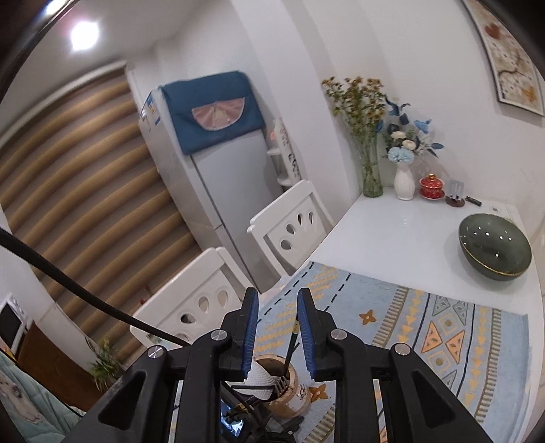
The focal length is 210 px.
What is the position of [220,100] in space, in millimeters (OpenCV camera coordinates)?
(-272, -721, 870)

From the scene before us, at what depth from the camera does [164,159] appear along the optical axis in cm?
101.4

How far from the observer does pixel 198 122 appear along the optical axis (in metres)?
0.836

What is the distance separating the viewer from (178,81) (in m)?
0.718

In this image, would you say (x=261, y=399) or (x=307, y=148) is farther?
(x=307, y=148)

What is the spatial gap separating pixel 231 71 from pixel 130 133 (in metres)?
0.847

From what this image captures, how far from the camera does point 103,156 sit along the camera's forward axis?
101.0 centimetres

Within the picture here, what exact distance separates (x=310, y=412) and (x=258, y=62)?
1418 mm

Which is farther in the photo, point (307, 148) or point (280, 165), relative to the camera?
point (280, 165)

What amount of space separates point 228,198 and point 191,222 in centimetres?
42.1

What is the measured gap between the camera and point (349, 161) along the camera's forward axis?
2.581ft

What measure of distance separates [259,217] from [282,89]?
570 millimetres

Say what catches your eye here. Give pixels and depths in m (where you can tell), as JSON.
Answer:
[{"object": "white table", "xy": [392, 232], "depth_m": 0.618}, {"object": "black chopstick", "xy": [291, 348]}, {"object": "dark green bowl", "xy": [494, 252]}, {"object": "placemat", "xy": [443, 327], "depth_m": 0.303}, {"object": "holder", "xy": [290, 388], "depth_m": 0.234}]

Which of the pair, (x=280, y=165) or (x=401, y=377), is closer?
(x=401, y=377)

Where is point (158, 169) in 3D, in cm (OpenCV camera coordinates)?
(-79.4, -49.7, 122.6)

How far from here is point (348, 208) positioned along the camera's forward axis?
2.901ft

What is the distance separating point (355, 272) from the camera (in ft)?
1.776

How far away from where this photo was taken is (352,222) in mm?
742
